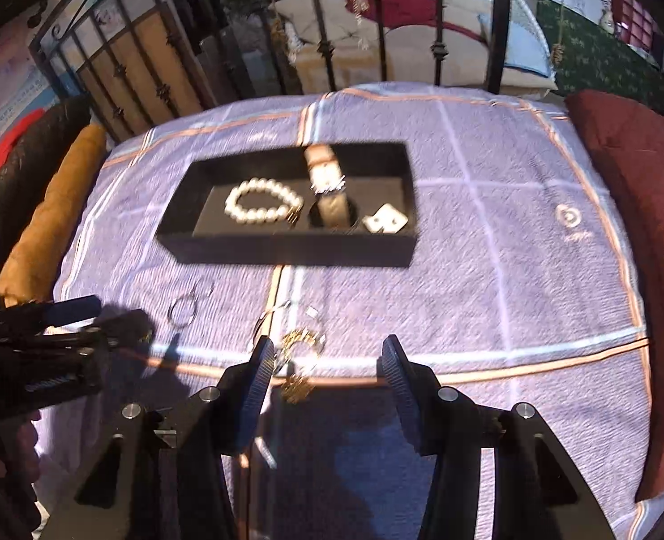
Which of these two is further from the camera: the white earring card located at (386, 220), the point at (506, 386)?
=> the white earring card located at (386, 220)
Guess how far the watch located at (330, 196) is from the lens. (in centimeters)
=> ~17.1 cm
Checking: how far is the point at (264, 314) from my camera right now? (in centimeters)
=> ~18.9 cm
